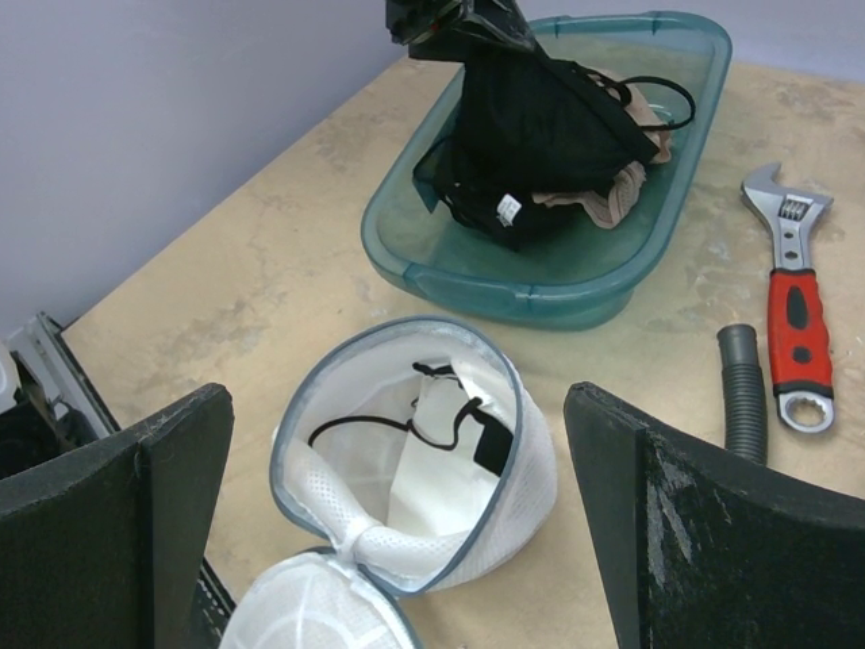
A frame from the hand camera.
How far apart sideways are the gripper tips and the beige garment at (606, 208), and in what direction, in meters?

0.180m right.

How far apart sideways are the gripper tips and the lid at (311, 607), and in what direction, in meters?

0.057m left.

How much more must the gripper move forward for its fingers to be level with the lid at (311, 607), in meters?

~0.013m.

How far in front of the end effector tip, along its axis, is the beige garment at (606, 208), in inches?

~12.9in.

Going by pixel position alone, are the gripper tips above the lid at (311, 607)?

Yes.

